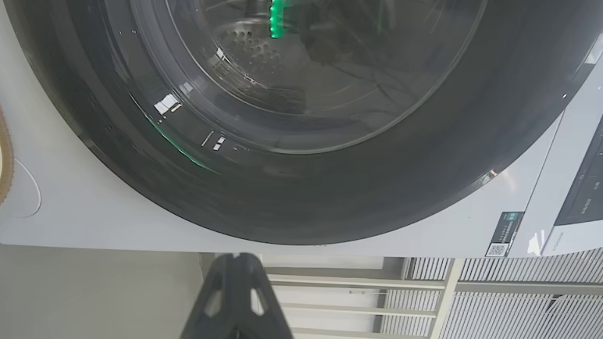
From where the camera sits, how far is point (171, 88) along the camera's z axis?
35.9 cm

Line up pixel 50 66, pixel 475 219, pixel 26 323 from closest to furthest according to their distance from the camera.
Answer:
pixel 50 66, pixel 475 219, pixel 26 323

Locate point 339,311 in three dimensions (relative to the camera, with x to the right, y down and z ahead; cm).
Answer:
(16.4, 62.2, 168.3)

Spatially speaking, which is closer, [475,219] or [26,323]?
[475,219]

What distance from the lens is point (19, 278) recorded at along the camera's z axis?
0.53m

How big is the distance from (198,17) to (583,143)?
0.36 m

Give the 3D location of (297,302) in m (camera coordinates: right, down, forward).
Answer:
(-0.016, 0.596, 1.695)

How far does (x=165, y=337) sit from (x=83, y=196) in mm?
806

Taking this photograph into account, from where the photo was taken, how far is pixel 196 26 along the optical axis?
35.6cm

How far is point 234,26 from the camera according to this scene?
36.1 cm

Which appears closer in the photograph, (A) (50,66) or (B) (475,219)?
(A) (50,66)

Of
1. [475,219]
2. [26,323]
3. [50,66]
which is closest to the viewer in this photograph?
[50,66]

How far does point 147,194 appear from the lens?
36.8cm

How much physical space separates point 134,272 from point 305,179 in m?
0.73

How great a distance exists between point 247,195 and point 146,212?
0.481ft

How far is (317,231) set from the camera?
1.247 feet

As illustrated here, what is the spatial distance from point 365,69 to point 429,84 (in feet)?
0.19

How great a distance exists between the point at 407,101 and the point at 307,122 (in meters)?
0.09

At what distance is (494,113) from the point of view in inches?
12.88

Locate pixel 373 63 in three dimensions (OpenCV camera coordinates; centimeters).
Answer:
(6.3, -9.3, 36.1)

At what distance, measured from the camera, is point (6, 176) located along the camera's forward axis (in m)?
0.37

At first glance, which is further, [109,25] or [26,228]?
[26,228]

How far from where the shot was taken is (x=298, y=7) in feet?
1.17
